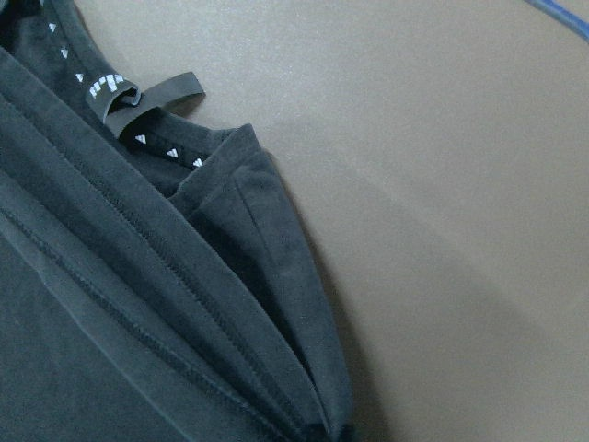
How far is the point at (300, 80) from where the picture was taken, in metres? 0.224 metres.
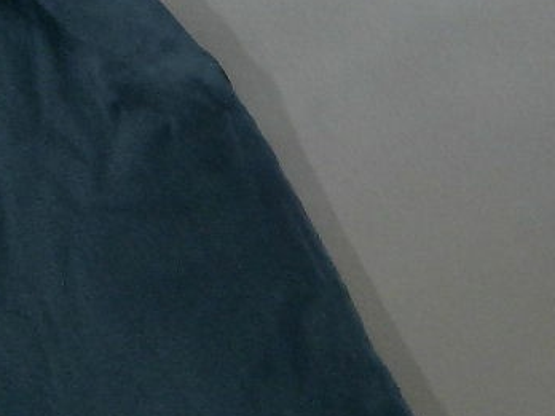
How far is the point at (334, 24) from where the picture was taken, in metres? 0.257 metres.
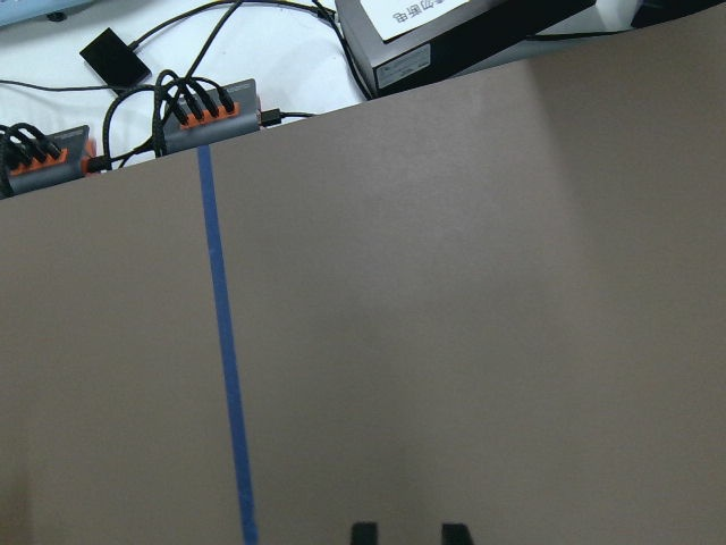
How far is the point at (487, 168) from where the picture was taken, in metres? 0.369 metres.
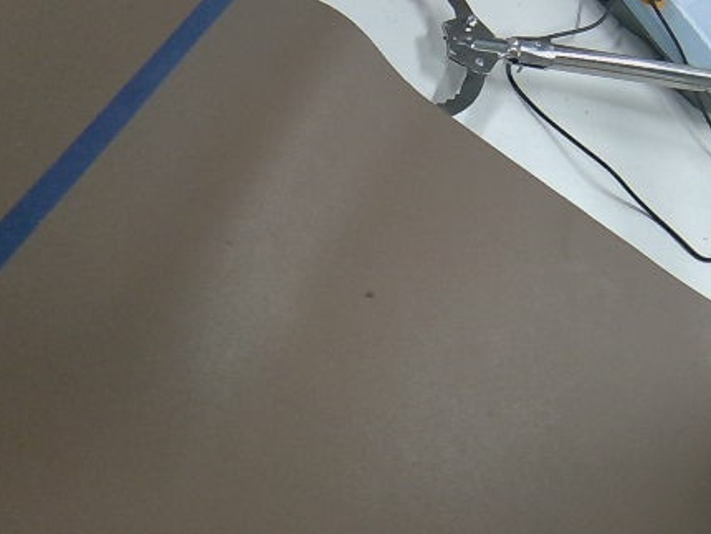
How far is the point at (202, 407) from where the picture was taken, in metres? 0.266 metres.
